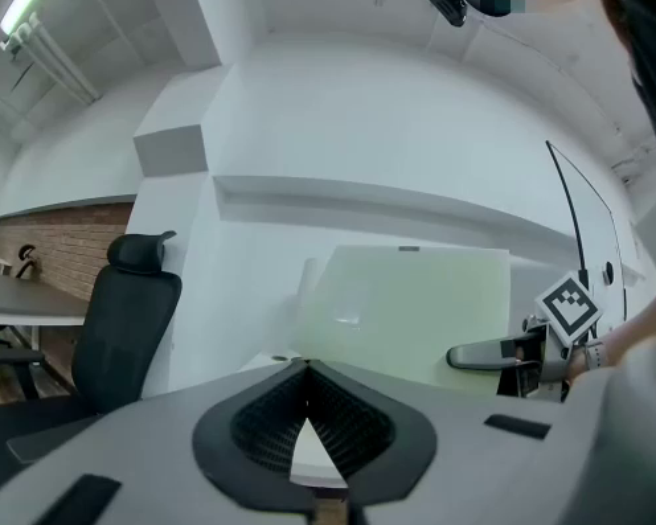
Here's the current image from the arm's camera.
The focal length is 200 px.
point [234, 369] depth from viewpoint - 74.4 centimetres.
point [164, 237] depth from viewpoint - 51.8 centimetres.
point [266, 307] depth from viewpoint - 81.0 centimetres.
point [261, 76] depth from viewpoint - 89.8 centimetres.
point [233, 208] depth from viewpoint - 88.5 centimetres.
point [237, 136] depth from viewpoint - 79.2 centimetres.
